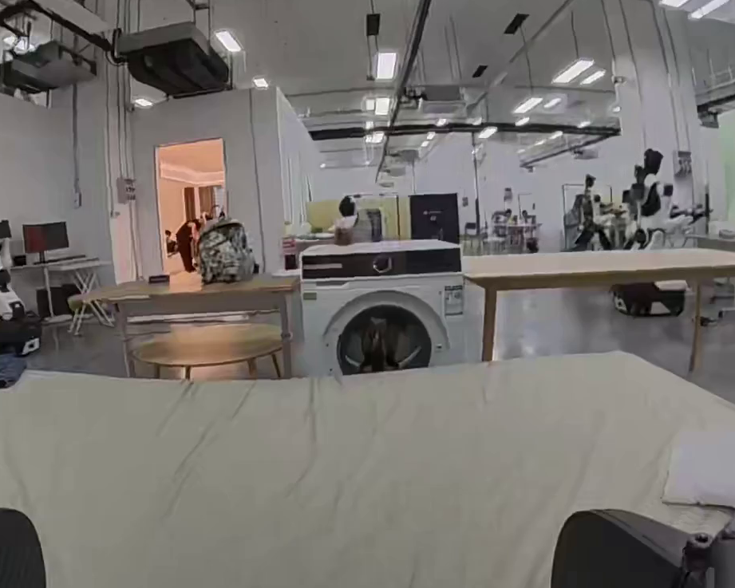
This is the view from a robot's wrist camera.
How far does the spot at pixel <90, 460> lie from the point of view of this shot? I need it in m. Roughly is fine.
around 0.65 m
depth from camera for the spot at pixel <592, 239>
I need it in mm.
around 6544 mm
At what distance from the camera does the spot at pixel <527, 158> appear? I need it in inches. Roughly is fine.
around 317 in
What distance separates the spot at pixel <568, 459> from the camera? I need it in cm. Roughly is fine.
around 65 cm
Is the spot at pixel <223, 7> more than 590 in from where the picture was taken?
no
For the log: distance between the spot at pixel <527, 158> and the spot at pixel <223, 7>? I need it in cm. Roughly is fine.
around 630 cm
